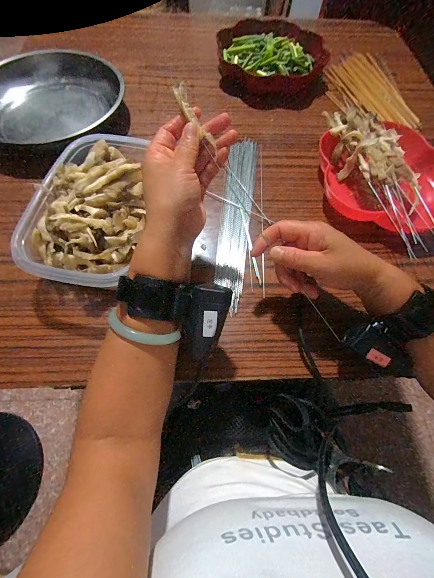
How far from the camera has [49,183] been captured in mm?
329

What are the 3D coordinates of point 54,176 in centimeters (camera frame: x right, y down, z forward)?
(-19.5, -13.5, 33.5)

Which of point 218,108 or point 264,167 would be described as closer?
point 264,167

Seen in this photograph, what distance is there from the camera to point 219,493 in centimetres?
27.2

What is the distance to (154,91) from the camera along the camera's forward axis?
52.4 cm

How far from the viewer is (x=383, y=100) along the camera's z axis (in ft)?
1.728

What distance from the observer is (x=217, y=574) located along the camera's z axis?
0.164 meters

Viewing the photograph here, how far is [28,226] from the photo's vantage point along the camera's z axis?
304mm

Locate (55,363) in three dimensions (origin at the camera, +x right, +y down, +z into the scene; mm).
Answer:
(-178, 82, 307)

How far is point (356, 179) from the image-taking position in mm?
426

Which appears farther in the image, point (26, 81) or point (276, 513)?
point (26, 81)

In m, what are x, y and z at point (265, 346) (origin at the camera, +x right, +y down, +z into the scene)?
(0.056, 0.066, 0.320)

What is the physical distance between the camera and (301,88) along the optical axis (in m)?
0.509

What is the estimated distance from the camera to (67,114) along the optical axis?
490mm

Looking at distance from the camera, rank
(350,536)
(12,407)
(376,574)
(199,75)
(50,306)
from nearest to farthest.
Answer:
1. (376,574)
2. (350,536)
3. (50,306)
4. (199,75)
5. (12,407)

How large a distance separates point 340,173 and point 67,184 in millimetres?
387

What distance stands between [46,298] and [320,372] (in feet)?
1.094

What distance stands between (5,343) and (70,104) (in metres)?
0.433

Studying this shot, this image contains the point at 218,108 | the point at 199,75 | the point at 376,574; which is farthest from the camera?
the point at 199,75

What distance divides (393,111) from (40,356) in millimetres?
680

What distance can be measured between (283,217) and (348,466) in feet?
1.032

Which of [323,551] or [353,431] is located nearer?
[323,551]

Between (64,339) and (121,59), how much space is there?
1.899 ft
